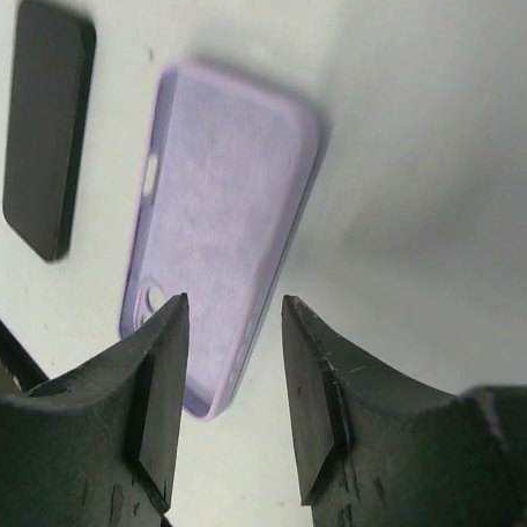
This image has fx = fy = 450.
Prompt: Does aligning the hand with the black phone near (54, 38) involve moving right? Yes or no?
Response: no

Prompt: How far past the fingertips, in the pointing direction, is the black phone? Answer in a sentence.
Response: I'd say 15.8 centimetres.

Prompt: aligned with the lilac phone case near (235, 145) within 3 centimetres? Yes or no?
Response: yes

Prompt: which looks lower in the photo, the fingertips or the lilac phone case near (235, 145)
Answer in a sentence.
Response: The fingertips are lower in the photo.

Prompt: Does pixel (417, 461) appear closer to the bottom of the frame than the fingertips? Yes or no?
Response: Yes.

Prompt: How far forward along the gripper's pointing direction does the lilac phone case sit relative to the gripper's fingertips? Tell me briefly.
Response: About 6.6 centimetres.

